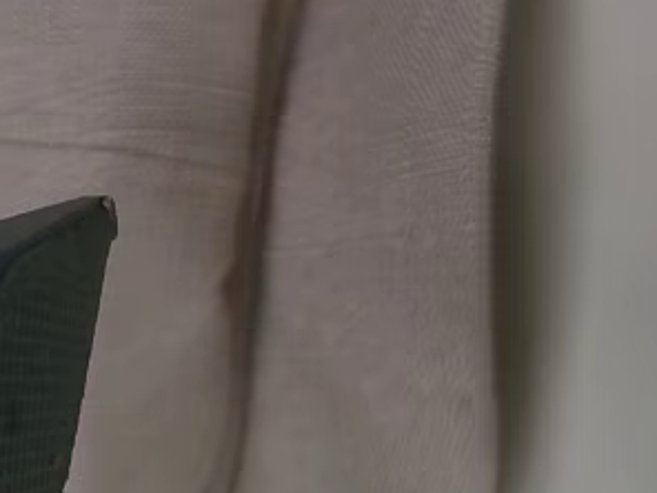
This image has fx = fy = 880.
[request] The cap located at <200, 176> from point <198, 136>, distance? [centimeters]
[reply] Around 0.8 cm, point to point.
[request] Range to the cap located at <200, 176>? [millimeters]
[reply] Roughly 166 mm.
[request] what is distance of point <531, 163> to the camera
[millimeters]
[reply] About 150 mm.
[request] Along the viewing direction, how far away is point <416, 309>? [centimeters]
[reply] Estimated at 14.6 cm.
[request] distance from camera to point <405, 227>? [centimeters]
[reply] 14.9 cm.
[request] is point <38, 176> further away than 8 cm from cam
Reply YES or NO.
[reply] YES.
